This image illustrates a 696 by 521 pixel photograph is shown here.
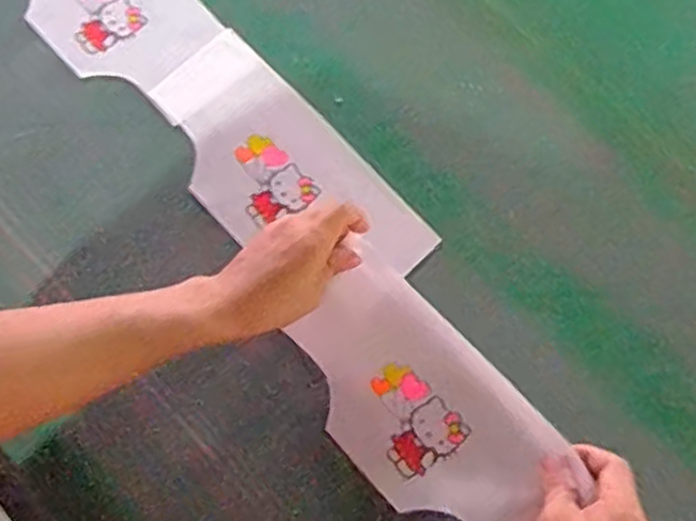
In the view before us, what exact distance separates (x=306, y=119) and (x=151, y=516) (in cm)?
36.9

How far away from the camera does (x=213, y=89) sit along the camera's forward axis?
0.68 metres

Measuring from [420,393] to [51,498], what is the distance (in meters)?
0.30

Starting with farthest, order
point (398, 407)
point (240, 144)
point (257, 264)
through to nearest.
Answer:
point (240, 144) → point (398, 407) → point (257, 264)

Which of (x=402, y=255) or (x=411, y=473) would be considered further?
(x=402, y=255)

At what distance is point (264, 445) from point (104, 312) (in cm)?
17.7

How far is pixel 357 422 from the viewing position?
1.941 ft

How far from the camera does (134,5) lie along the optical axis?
27.39 inches

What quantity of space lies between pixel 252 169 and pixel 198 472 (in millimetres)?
269

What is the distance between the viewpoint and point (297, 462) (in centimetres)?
58.8

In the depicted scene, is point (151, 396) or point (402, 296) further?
point (402, 296)

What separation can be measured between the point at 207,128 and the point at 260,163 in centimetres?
6.1

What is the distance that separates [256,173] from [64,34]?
236 mm

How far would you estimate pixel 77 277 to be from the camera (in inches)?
24.55

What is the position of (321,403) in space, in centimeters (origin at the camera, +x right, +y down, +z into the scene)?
(-2.2, 11.6, 59.4)

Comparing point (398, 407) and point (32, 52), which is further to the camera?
point (32, 52)

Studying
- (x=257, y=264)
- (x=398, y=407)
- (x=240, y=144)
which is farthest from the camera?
(x=240, y=144)

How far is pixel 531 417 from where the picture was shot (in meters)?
0.58

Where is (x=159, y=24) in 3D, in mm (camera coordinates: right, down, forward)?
(-182, -230, 692)

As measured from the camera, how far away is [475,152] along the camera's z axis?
36.74 inches

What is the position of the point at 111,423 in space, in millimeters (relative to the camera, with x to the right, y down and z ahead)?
(-185, 128, 556)

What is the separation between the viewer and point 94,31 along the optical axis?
2.254ft

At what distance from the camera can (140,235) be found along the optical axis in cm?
63.8
